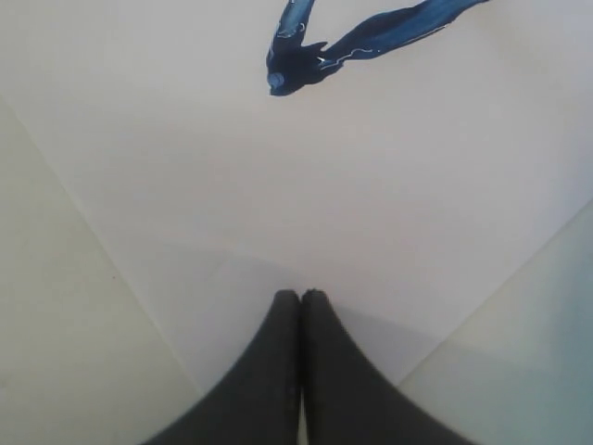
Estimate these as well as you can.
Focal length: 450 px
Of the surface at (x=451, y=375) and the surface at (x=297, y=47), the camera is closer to the surface at (x=451, y=375).
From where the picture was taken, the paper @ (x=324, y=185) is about 16.5cm away.
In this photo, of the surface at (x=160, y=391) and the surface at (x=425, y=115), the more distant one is the surface at (x=425, y=115).
